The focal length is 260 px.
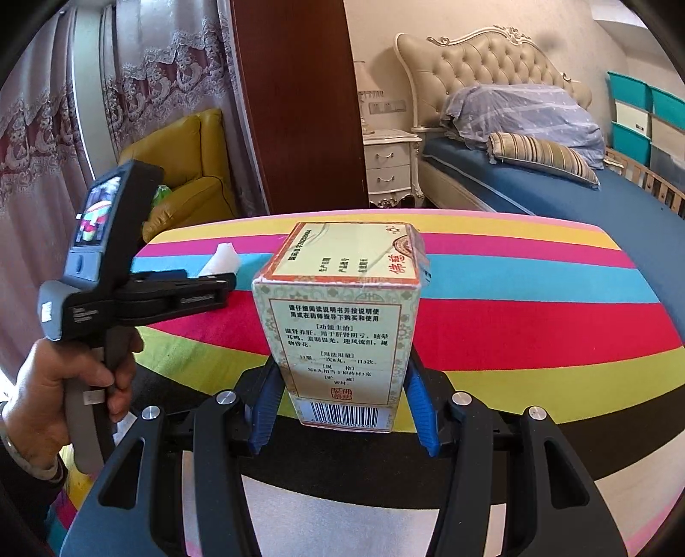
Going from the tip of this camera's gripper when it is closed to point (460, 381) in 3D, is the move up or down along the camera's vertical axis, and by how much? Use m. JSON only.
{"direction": "down", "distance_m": 0.025}

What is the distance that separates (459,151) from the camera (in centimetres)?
115.3

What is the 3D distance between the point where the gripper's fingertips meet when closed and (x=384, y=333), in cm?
5.1

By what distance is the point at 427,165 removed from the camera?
149.1 cm

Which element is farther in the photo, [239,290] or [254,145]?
[254,145]

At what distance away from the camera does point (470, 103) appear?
41.71 inches

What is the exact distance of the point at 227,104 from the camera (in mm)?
1209

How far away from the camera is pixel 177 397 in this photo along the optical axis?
0.507 ft

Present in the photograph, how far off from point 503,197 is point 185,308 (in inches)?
42.17

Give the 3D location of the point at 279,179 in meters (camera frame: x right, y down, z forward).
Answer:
(-0.160, -0.250, 0.598)

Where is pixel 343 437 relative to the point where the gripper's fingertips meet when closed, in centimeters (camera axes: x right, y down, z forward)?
(-0.2, 5.0, 0.0)

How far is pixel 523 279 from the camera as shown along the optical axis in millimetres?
203

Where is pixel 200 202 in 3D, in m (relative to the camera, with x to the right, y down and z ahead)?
(-0.626, -0.347, 0.985)

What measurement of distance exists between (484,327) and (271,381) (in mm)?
153

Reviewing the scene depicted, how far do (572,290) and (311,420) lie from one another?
24.8 centimetres

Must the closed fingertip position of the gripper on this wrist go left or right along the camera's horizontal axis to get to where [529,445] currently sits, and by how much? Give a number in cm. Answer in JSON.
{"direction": "right", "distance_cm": 5.1}

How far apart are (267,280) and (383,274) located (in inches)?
1.39

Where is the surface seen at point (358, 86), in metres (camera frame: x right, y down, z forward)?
(0.080, -1.154, 1.250)

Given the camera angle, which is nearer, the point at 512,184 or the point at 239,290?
the point at 239,290

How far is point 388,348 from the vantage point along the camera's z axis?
87 millimetres

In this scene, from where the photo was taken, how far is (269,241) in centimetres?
31.6

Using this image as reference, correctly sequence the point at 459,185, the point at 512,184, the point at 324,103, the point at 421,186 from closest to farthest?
the point at 324,103, the point at 512,184, the point at 459,185, the point at 421,186

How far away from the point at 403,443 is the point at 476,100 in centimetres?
155.4

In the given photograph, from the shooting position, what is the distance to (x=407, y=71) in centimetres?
125.3

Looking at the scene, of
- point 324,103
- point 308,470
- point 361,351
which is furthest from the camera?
point 324,103

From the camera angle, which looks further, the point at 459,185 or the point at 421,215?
the point at 459,185

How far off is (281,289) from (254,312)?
0.15 meters
